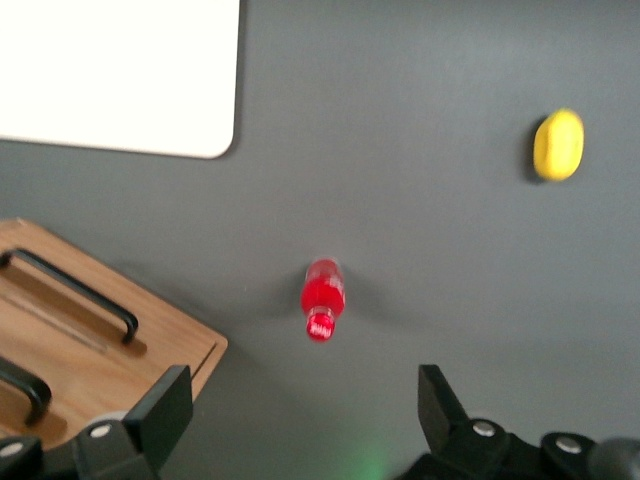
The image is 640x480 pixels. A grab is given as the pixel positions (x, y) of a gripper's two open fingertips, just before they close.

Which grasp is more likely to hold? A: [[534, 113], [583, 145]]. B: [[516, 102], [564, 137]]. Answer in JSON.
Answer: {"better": "A", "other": "finger_hits_object"}

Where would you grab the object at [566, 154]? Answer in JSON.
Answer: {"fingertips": [[519, 156], [587, 151]]}

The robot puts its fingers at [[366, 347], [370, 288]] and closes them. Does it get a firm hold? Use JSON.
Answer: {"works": false, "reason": "misses"}

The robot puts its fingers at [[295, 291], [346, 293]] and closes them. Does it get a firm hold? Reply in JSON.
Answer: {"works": false, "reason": "misses"}

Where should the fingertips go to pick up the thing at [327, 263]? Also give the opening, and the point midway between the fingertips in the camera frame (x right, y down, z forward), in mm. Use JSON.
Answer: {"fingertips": [[295, 318], [345, 319]], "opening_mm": 51, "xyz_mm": [-4, 80, 393]}

